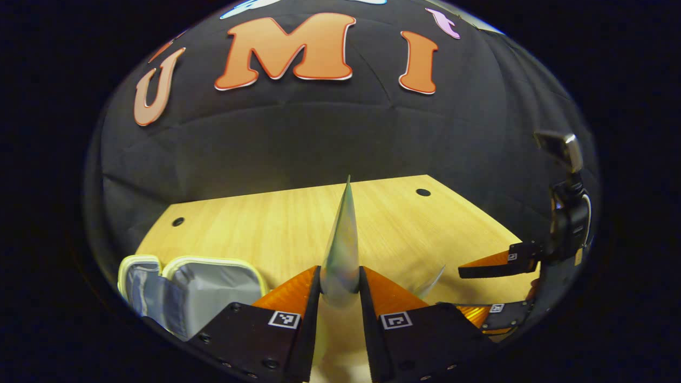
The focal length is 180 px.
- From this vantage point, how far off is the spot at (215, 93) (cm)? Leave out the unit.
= 29.3
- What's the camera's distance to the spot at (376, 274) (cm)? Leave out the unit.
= 12.1
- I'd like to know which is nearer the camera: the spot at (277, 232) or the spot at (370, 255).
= spot at (370, 255)
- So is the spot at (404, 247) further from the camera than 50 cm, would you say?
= No
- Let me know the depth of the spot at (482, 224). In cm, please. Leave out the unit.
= 36.0
